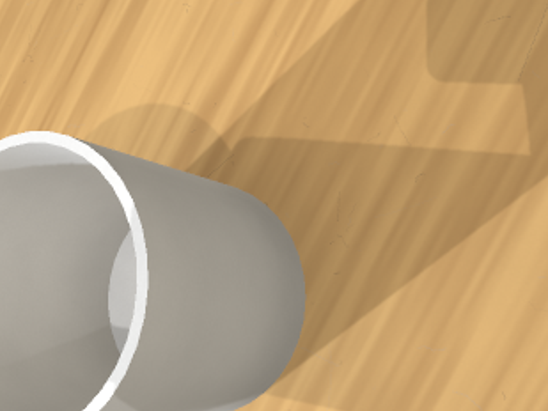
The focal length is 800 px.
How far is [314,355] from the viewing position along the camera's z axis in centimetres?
25.3

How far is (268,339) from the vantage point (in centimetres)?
23.6

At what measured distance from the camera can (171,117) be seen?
0.943ft

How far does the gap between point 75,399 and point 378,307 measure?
0.09m

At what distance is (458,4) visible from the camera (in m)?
0.25

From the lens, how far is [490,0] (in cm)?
24.3

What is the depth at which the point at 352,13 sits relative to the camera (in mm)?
262

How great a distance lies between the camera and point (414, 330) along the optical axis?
0.789 ft

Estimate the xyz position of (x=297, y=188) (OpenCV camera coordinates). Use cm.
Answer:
(0.7, -0.6, 26.2)

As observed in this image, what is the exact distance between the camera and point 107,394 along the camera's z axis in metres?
0.18

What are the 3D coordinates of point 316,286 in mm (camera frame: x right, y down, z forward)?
(13, 25, 255)

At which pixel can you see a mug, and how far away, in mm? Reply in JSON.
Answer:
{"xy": [68, 293], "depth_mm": 265}
